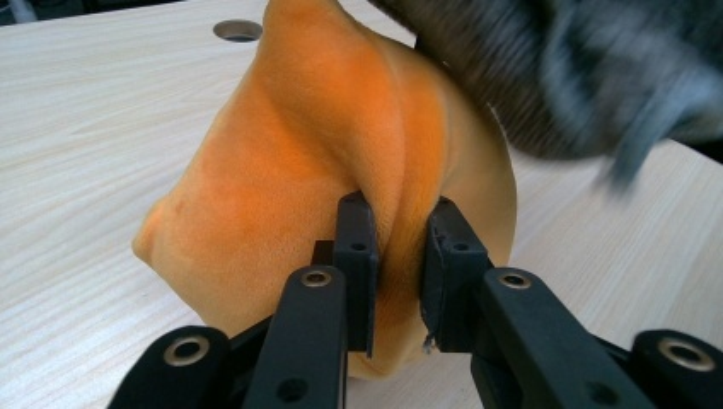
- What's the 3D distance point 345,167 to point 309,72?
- 2.6 cm
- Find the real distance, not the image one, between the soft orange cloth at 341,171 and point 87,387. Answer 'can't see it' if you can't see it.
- I get 14.4 cm.
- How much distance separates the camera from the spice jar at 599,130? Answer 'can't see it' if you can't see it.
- can't see it
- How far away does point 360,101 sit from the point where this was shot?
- Close to 9.2 cm.
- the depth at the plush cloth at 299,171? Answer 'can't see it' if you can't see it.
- About 10.5 cm from the camera.
